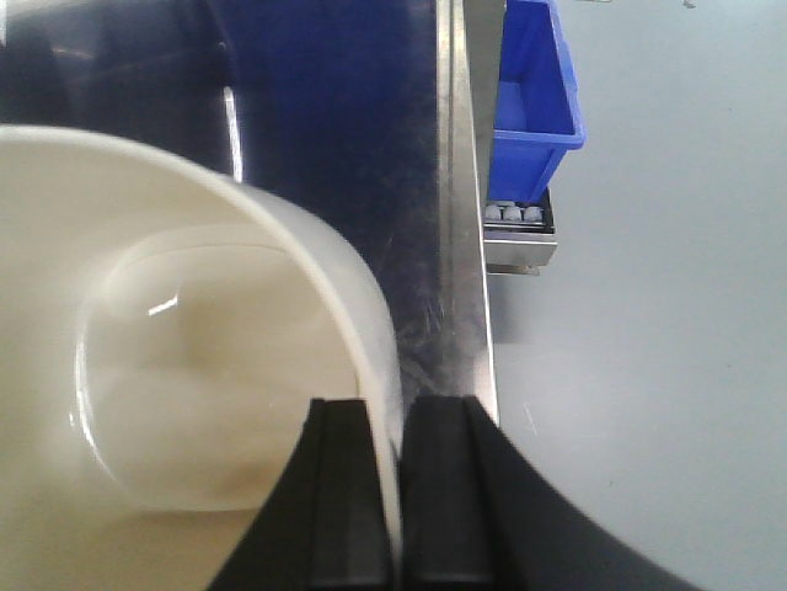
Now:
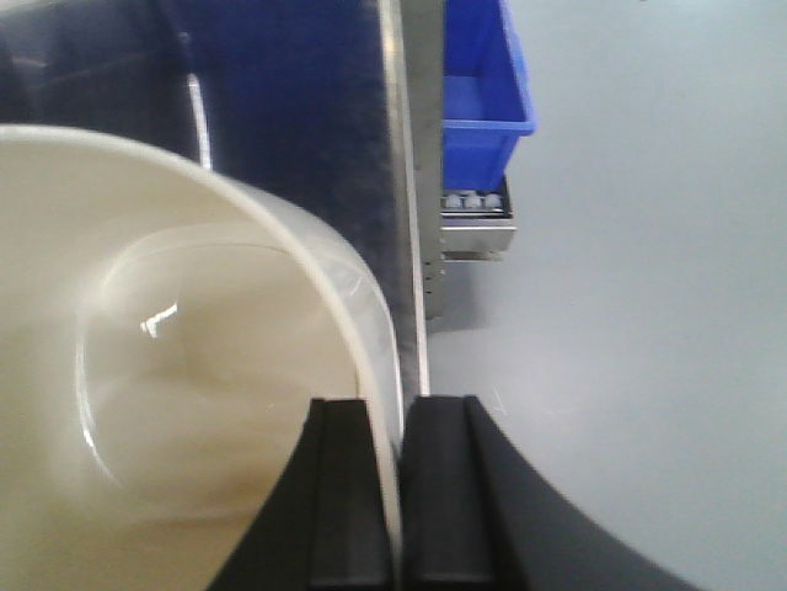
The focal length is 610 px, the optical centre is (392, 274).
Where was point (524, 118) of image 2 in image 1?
[573, 132]
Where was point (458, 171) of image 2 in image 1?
[499, 182]
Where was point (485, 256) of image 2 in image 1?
[523, 270]
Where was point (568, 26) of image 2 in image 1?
[618, 34]
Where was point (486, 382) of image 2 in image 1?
[517, 399]
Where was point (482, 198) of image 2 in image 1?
[522, 210]
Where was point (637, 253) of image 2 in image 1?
[681, 273]
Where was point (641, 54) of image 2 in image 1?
[693, 66]
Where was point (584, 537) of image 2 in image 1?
on the gripper
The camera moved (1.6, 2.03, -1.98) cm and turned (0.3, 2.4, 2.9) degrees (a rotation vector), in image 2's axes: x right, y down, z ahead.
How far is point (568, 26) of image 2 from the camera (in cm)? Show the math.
Match in image 1: (618, 34)
Lens distortion: small
Without the rotation = (618, 34) rotated by (-0.3, -2.4, -2.9) degrees = (577, 31)
Shift in x = 577 - 568 = 9 px, too small to triangulate
Depth: about 174.6 cm
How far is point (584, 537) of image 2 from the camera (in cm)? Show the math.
Match in image 1: it moves with the camera, so can't triangulate
Depth: about 7.3 cm
